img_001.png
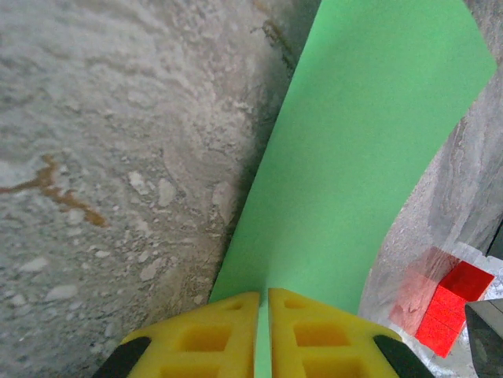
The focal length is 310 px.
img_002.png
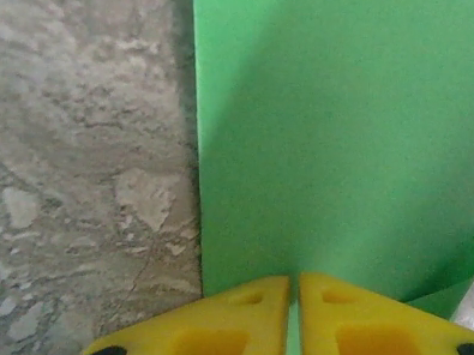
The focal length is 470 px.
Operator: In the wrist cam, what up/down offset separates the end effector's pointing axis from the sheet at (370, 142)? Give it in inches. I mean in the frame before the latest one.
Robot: up: 1.7 inches
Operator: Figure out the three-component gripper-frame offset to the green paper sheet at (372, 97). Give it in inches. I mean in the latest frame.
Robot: right: 0.6 inches, up: 1.5 inches, forward: 0.4 inches
